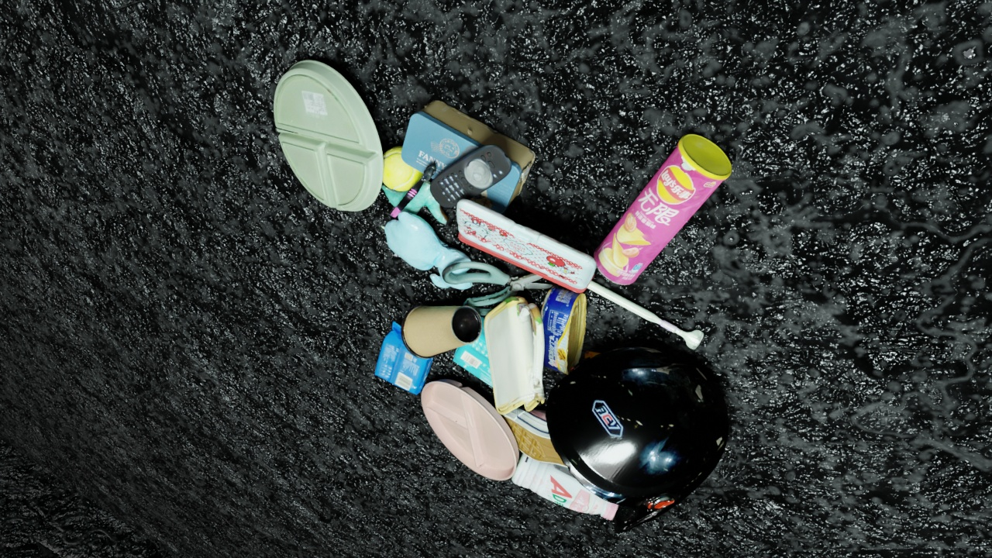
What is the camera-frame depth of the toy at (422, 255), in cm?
111.6
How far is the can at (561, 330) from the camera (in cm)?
108.3
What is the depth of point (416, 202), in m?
1.065
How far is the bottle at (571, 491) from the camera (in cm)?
131.5
